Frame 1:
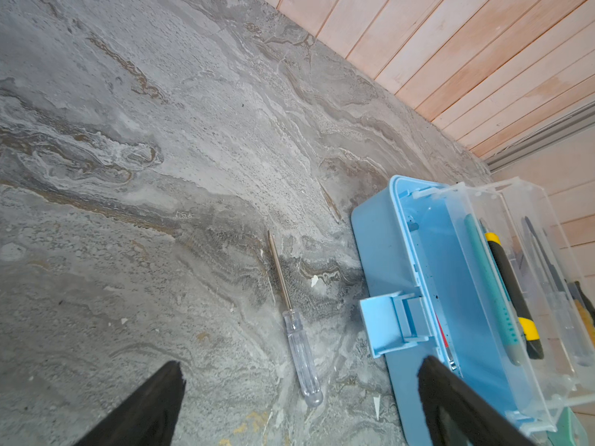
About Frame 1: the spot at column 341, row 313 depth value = 26 centimetres
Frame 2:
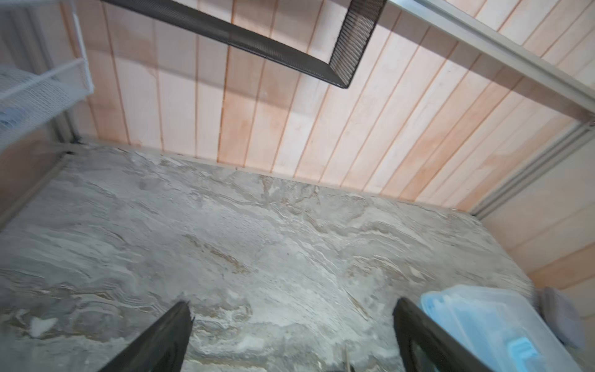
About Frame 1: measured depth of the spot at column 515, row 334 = 25 centimetres
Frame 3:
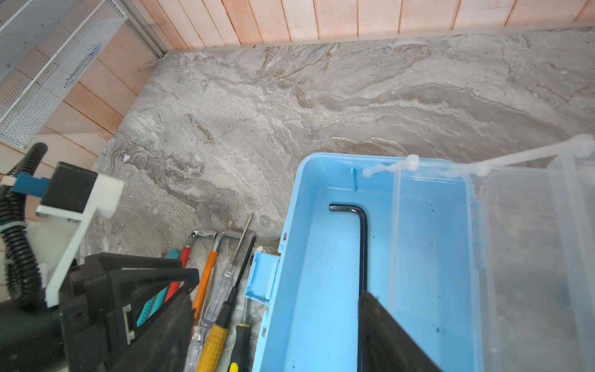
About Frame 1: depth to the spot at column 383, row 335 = 23 centimetres
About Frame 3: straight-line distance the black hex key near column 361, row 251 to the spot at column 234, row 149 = 25 centimetres
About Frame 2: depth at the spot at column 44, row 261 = 26 centimetres
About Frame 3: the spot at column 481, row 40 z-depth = 35 centimetres
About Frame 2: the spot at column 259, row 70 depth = 41 centimetres
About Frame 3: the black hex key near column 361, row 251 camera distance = 27 centimetres
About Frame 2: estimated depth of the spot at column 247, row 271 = 34 centimetres
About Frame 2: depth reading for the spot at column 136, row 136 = 46 centimetres
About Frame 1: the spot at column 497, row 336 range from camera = 26 centimetres
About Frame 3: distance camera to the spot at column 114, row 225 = 40 centimetres
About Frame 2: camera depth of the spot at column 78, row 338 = 23 centimetres
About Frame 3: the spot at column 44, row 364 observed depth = 14 centimetres
